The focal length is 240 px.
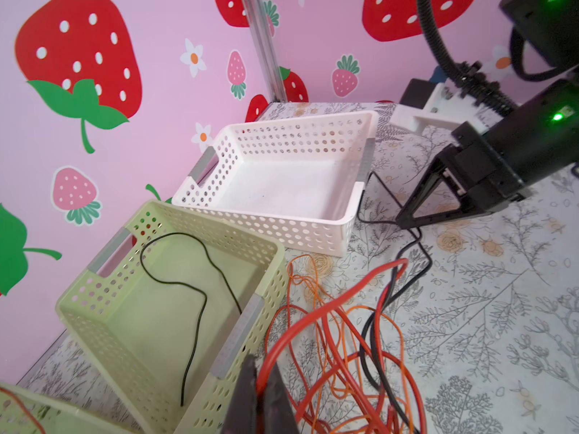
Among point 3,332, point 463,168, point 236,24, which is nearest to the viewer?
point 463,168

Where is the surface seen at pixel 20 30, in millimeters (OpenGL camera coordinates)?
(-363, 236, -294)

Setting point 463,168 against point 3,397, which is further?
point 3,397

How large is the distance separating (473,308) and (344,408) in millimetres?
166

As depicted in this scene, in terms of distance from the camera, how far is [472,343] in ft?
0.848

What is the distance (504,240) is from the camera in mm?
314

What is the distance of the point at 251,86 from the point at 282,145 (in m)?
0.279

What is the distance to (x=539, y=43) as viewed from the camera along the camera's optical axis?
19.2 centimetres

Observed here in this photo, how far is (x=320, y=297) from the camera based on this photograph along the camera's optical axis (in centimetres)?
31.8

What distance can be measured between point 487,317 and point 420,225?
0.106m

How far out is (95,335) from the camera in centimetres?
30.1

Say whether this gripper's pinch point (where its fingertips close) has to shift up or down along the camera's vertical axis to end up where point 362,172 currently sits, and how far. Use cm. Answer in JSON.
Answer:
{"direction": "up", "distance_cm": 10.5}

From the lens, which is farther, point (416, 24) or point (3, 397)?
point (416, 24)

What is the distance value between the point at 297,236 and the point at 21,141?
423mm

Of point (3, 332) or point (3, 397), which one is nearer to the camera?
point (3, 397)

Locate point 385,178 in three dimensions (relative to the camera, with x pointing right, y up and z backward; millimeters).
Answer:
(150, 57, -416)

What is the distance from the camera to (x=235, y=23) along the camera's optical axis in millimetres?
575

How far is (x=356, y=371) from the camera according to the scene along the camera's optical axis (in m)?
0.262

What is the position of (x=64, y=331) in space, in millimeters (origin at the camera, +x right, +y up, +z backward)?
(-422, -201, -397)

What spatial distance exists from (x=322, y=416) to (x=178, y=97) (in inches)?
22.15

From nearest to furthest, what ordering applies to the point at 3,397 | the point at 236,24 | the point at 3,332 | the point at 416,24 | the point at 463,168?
the point at 463,168 < the point at 3,397 < the point at 3,332 < the point at 416,24 < the point at 236,24

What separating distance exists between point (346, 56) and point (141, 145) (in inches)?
19.03

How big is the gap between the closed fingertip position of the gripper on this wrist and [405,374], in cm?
22.3

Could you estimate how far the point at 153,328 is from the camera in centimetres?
34.0

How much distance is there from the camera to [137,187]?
46.5cm

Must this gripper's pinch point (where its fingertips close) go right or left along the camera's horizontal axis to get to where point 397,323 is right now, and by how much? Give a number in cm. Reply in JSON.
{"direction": "right", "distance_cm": 13.0}

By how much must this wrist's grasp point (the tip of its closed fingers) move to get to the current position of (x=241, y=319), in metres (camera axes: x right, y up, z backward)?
(-0.037, -0.042, -0.145)
